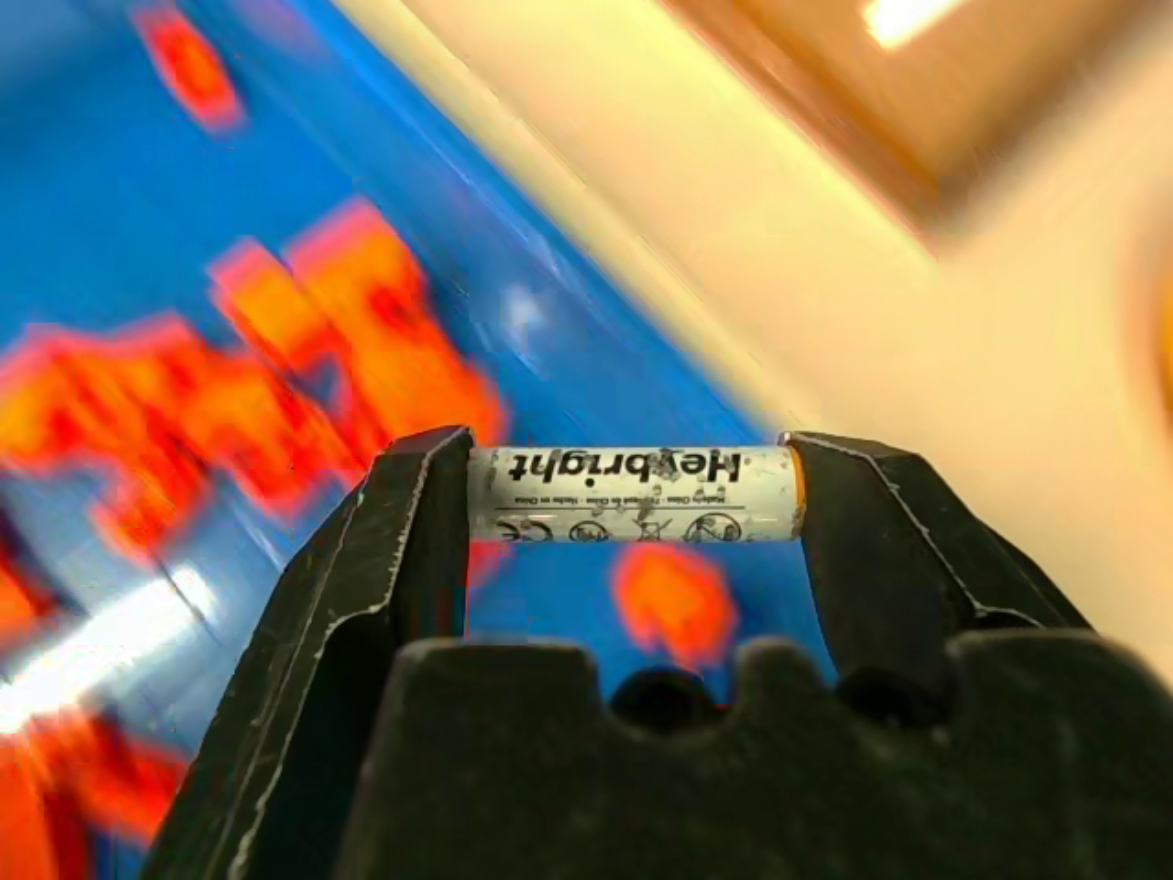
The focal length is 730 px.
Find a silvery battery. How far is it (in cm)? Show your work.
Location: (723, 494)
Edges: (635, 447), (636, 539)
Span in pixels = √((636 − 635)² + (539 − 447)²) = 92 px
Real span ≈ 1.3 cm
Distance = focal length × real span / span in pixels = 730 × 1.3 / 92 = 10.3 cm
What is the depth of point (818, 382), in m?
0.236
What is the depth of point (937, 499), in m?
0.073
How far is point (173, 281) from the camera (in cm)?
21.6
